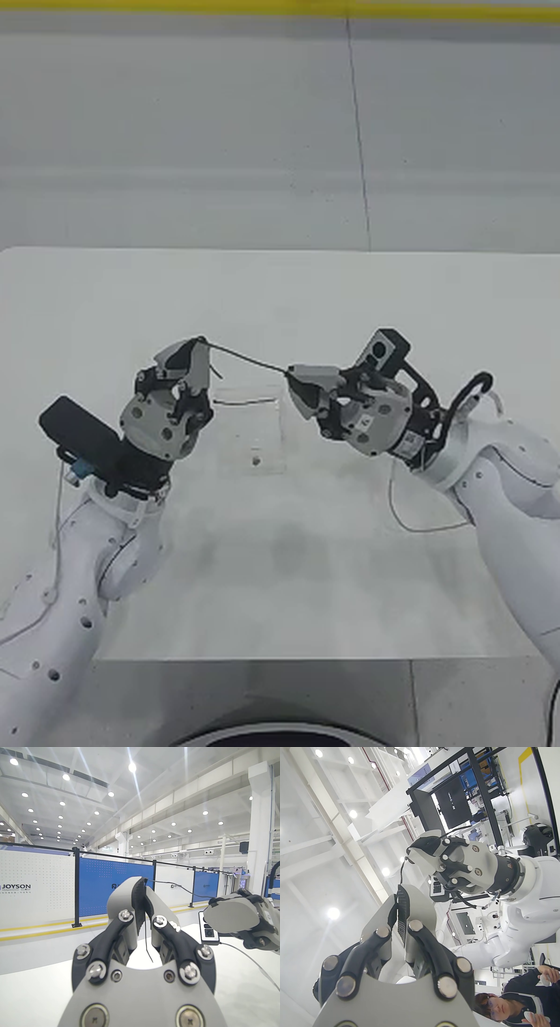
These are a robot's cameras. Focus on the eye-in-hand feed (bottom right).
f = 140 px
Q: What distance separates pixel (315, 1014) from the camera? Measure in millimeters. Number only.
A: 2082
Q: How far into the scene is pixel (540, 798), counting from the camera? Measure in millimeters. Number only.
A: 1760
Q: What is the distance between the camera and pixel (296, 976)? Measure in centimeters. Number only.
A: 198.6
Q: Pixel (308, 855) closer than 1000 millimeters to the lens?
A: nope
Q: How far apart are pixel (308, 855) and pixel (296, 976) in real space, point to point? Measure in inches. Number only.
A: 87.1
